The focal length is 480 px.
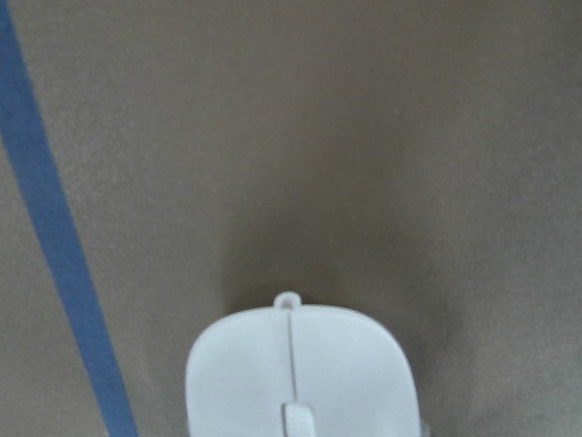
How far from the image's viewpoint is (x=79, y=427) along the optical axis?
0.525 ft

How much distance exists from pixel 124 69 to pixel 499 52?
0.240 ft

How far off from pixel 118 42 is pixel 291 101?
36mm

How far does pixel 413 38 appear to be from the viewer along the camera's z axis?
9.0cm

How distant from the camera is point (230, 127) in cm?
10.1

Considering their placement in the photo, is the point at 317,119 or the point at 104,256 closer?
the point at 317,119

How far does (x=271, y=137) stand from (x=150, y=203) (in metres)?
0.034

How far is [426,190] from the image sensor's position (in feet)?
0.350

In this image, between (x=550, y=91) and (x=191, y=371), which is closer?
(x=550, y=91)

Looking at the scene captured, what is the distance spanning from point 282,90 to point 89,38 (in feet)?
0.128

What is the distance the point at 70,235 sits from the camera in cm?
11.8

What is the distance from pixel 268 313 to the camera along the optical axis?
117mm

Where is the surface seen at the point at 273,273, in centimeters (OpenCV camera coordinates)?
(-0.5, 1.4, 12.1)

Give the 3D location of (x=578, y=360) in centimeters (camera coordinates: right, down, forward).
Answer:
(8.0, 3.9, 13.2)

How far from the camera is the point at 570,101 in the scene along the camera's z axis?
95 millimetres

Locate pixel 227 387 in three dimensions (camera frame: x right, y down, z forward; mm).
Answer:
(-17, 44, 124)

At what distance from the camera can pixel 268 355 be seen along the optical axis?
0.395ft

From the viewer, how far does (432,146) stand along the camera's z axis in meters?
0.101

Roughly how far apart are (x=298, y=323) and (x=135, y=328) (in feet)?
0.162

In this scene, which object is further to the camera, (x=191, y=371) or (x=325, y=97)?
(x=191, y=371)

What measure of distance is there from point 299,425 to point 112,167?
8.1 centimetres
